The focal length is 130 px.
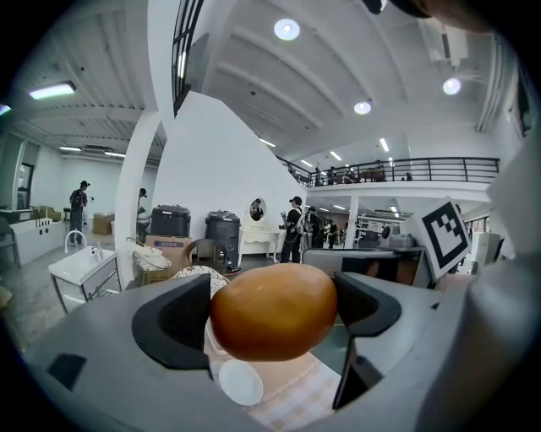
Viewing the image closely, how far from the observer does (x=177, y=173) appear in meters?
2.043

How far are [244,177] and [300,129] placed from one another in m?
5.336

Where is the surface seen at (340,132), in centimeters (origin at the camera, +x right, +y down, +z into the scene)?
(333.6, -405.3, 523.2)

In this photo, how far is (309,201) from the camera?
280.86 inches

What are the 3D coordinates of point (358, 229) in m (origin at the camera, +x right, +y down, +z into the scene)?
(3.350, 0.594, 4.398)

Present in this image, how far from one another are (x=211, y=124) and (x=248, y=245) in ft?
9.601

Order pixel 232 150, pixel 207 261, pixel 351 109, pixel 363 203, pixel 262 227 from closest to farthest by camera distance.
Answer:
pixel 207 261
pixel 232 150
pixel 262 227
pixel 351 109
pixel 363 203

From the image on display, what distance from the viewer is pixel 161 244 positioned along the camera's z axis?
129.1cm

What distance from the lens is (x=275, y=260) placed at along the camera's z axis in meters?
3.098

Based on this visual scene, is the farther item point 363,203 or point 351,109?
point 363,203

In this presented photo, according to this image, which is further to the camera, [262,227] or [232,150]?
[262,227]

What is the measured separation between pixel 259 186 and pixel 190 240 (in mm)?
2007

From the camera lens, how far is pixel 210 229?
6.192ft

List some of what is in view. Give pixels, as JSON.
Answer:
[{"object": "round brown food", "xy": [272, 311]}, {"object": "plate", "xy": [238, 384]}]

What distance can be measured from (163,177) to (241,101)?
519.9 cm

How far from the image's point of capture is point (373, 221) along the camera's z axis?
3.841m

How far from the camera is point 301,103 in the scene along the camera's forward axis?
14.628 feet

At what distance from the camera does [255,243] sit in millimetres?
3191
